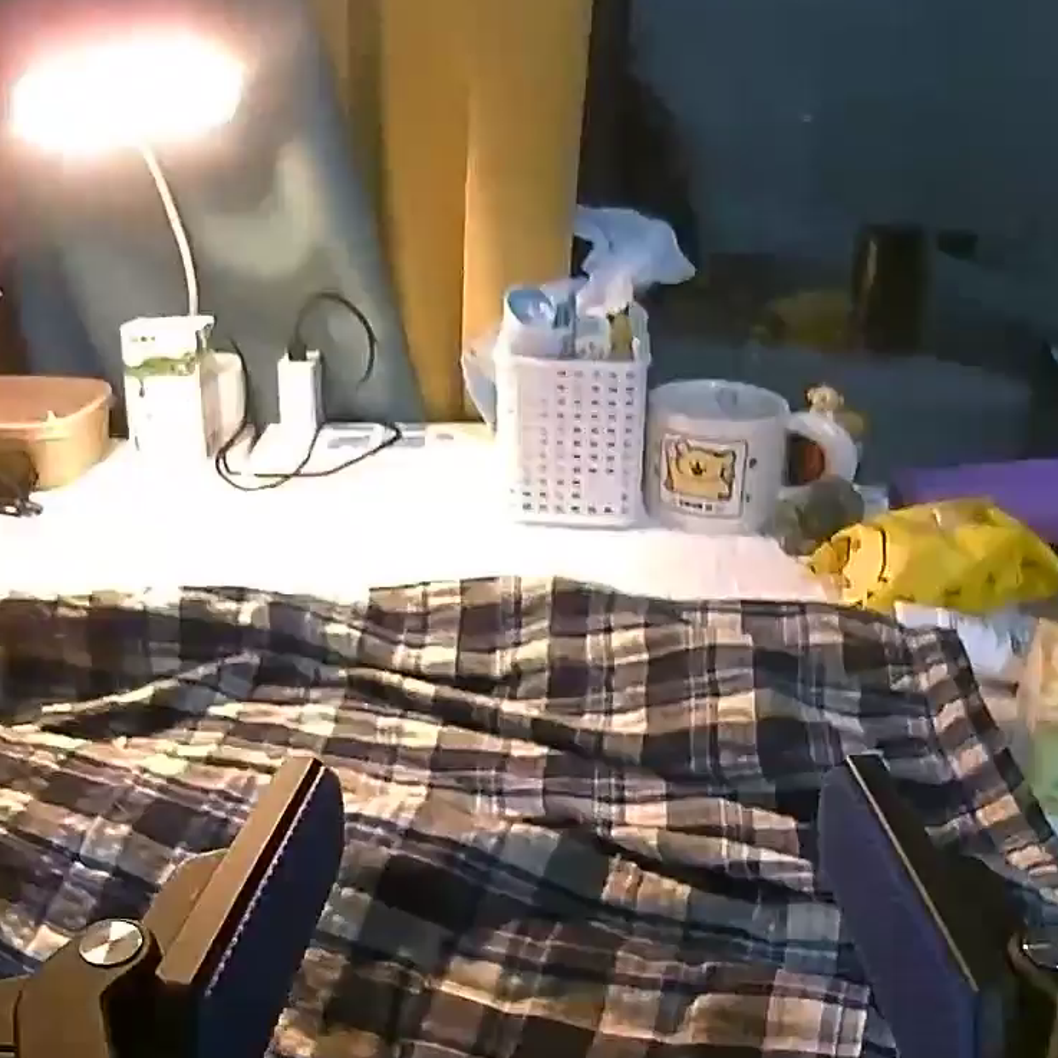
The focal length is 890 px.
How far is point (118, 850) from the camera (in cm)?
26.2
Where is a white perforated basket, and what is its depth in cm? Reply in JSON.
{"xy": [572, 421], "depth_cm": 56.1}
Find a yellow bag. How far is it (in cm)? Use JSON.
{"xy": [962, 557], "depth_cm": 44.6}
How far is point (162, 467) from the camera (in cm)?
63.0
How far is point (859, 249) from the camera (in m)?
0.743
